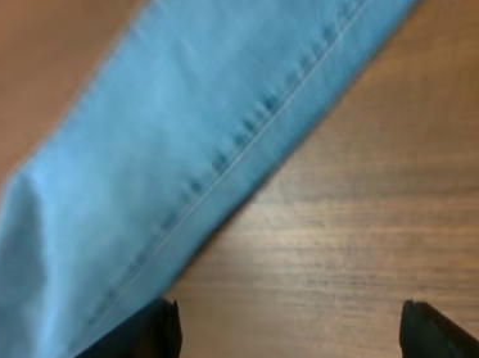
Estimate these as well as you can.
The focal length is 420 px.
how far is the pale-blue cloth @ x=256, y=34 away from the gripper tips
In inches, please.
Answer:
7.1 inches
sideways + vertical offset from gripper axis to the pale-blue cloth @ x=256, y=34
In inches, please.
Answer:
0.8 inches left / 1.6 inches up
